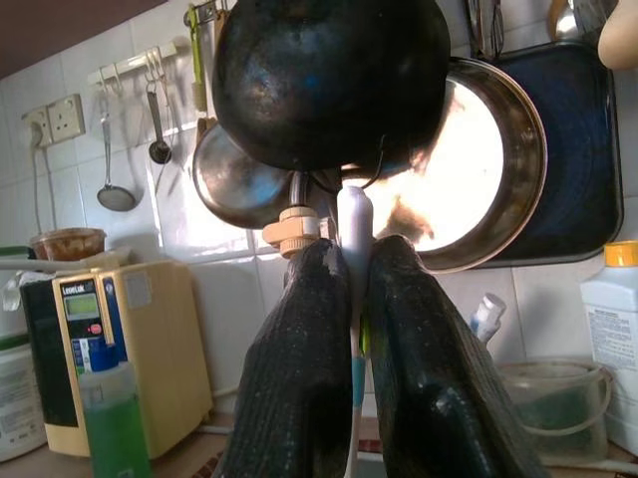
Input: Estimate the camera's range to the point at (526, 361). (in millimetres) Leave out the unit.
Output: 523
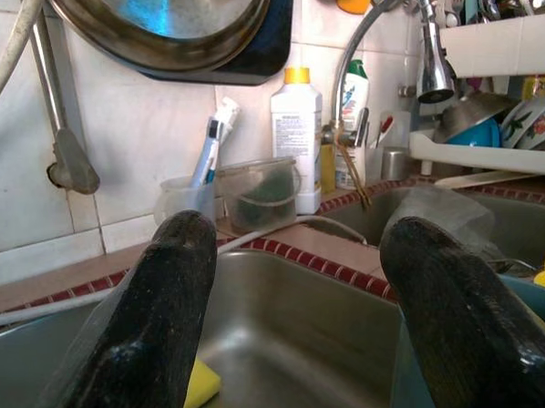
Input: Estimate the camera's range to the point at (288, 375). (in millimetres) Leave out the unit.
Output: 453
